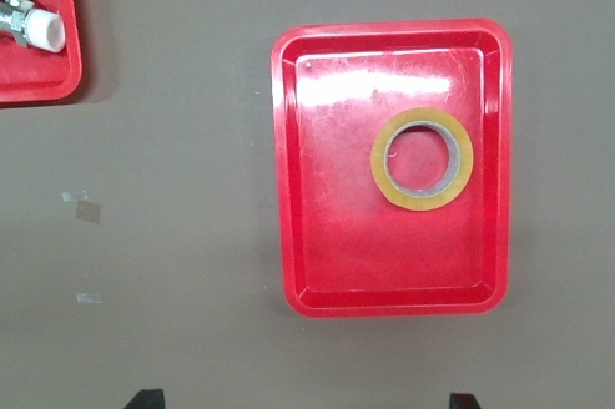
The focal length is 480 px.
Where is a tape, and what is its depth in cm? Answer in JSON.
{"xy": [435, 120], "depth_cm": 51.5}
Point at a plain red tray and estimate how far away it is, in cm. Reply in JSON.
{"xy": [361, 257], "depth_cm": 59.4}
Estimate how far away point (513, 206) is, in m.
0.579
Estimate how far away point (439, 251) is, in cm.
59.0
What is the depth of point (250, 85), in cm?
56.2
